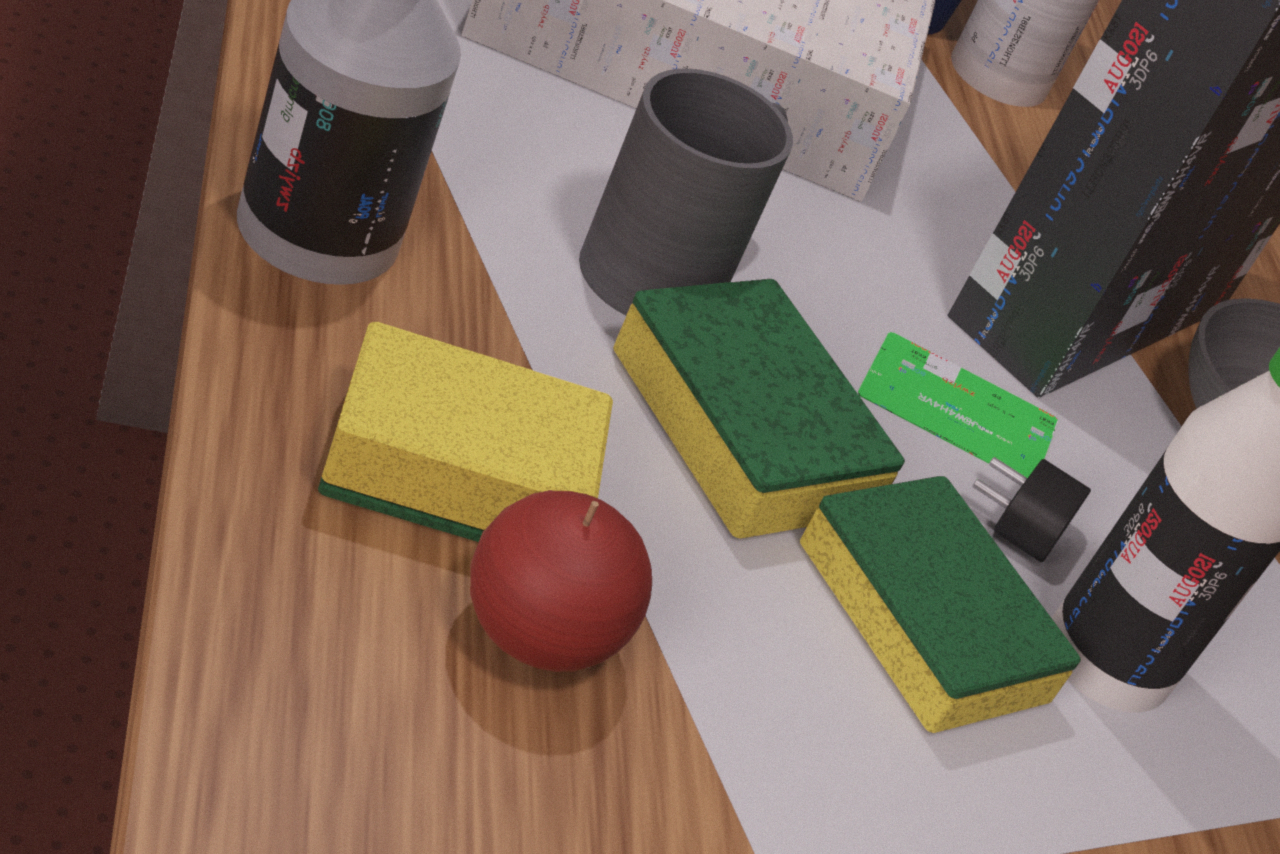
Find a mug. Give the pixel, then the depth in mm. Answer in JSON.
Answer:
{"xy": [682, 190], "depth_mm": 864}

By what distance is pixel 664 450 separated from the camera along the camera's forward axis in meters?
0.855

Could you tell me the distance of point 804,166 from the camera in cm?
102.6

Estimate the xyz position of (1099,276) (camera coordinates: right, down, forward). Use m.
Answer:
(0.199, -0.065, 0.919)

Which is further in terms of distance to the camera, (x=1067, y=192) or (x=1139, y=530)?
(x=1067, y=192)

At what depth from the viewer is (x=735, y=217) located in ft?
2.876

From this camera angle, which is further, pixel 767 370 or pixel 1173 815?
pixel 767 370

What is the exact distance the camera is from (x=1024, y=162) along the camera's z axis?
1110 mm

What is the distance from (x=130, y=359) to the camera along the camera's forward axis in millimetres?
1709

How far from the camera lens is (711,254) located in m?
0.888

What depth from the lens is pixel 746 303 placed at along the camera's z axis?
2.910ft

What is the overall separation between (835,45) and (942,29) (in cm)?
19.8

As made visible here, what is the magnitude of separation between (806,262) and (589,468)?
0.795ft

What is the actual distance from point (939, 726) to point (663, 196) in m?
0.244

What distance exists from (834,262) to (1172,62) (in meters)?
0.191

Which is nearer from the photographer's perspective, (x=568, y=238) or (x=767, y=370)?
(x=767, y=370)

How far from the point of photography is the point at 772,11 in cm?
101.1

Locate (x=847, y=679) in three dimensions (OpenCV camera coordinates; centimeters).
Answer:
(7.8, 9.5, 79.5)
